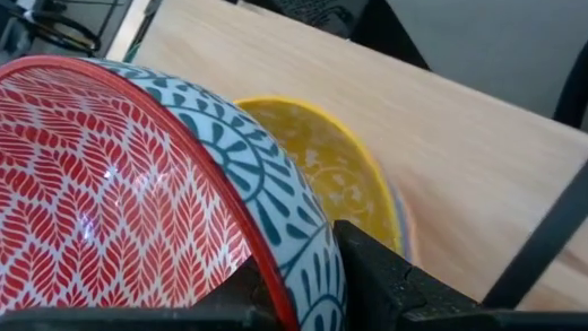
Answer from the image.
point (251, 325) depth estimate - 3.7 centimetres.
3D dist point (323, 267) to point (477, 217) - 14.1 centimetres.
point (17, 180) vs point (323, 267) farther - Point (17, 180).
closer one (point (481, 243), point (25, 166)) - Point (25, 166).
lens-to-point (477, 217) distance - 18.5 centimetres.
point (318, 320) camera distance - 6.9 centimetres.
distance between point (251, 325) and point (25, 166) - 13.8 centimetres.
